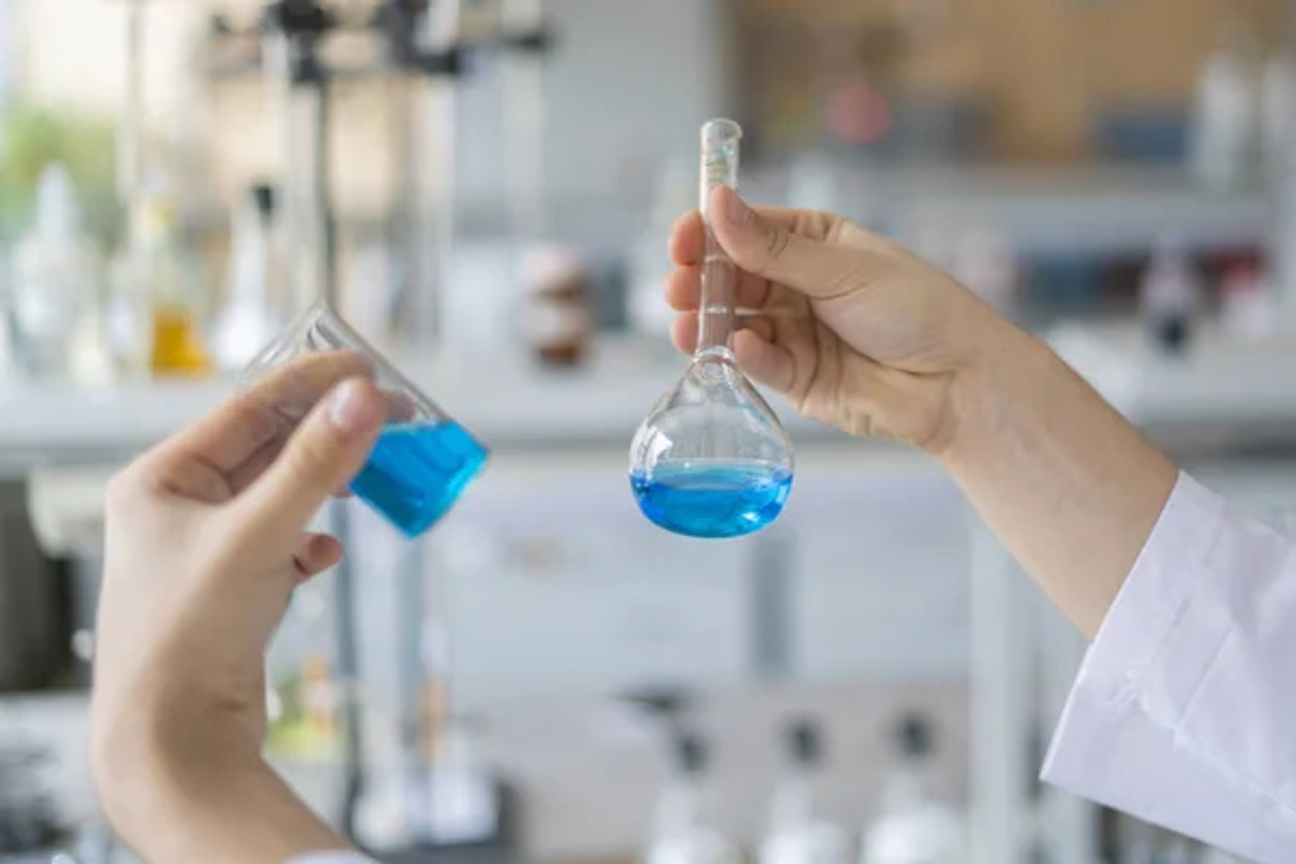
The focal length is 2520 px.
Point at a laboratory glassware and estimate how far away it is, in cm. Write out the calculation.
Position in the image: (713, 409)
Opposite edges: (709, 534), (722, 119)
Apparent size = sqrt((722 - 709)^2 + (534 - 119)^2) = 415 px
True size ≈ 14.1 cm
Distance = focal length * true size / apparent size = 2520 * 14.1 / 415 = 85.6 cm
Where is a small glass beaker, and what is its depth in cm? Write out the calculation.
Position in the image: (409, 433)
Opposite edges: (297, 318), (454, 504)
Apparent size = sqrt((454 - 297)^2 + (504 - 318)^2) = 243 px
True size ≈ 8.3 cm
Distance = focal length * true size / apparent size = 2520 * 8.3 / 243 = 86.1 cm
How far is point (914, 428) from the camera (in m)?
0.931
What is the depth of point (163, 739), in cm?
76.2
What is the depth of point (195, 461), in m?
0.799
